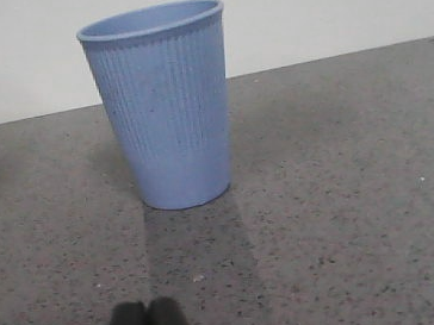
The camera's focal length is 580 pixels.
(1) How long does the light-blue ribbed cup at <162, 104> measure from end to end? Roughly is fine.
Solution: 5 inches
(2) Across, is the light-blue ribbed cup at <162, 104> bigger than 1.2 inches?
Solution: yes
